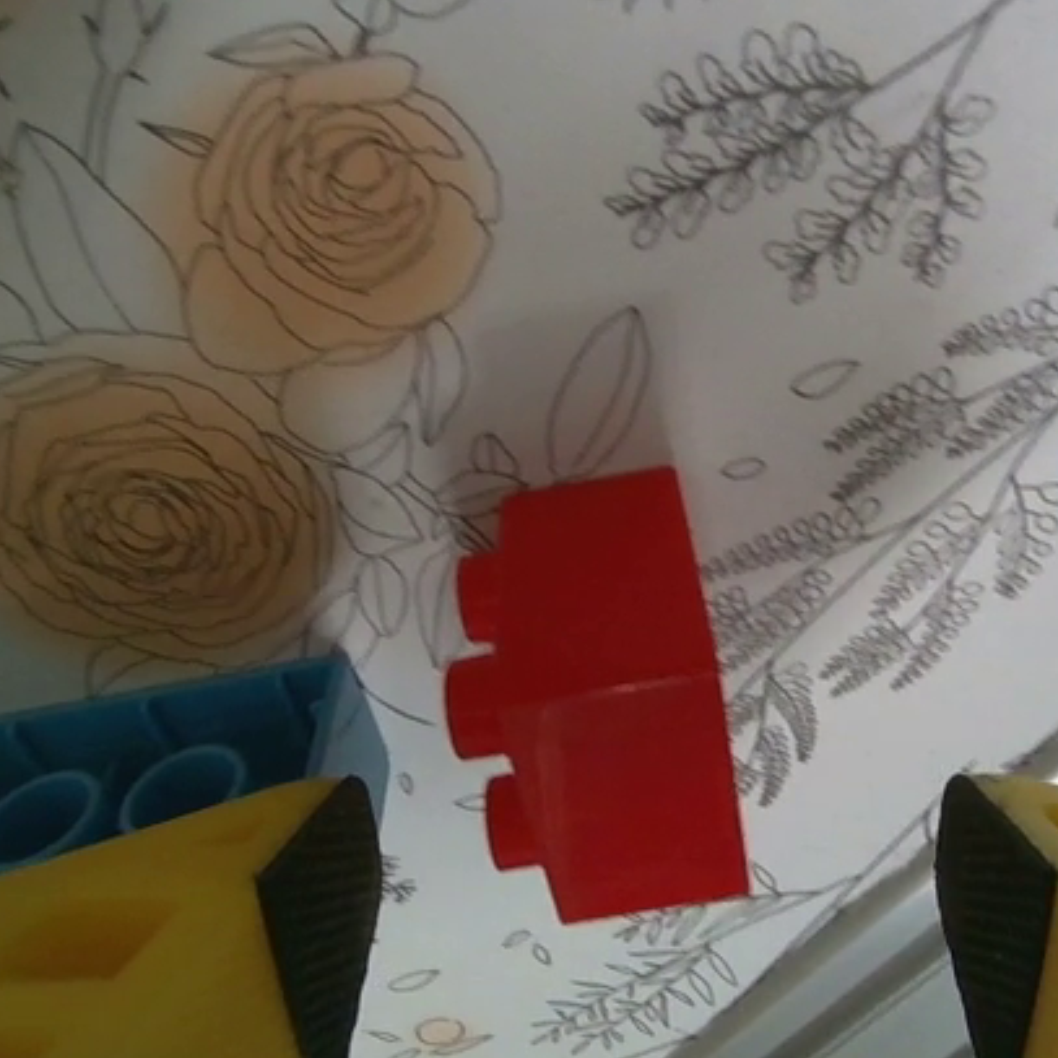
- Should the blue brick at pixel (58, 788) be moved right or left so that it lands in the horizontal middle of the photo?
= right
- To end up at the blue brick at pixel (58, 788), should the red brick at pixel (591, 697) be nudged left or right?
= left
